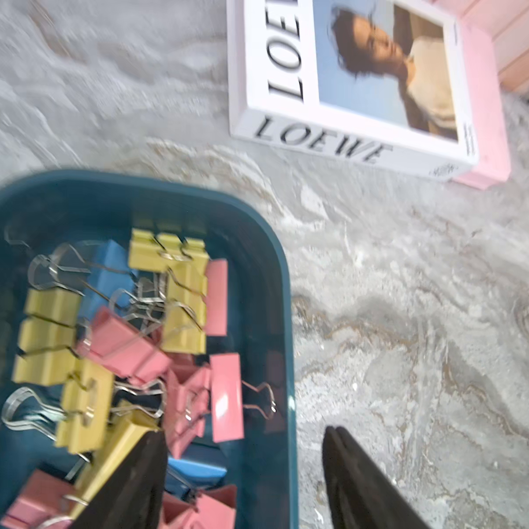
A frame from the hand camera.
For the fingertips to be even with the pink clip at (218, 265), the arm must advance 13 cm.
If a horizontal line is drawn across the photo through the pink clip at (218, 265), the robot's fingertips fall below it.
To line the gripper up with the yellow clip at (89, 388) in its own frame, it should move 9 cm to the left and 5 cm down.
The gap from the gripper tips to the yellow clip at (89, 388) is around 12 cm.
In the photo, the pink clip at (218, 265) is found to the left of the gripper.
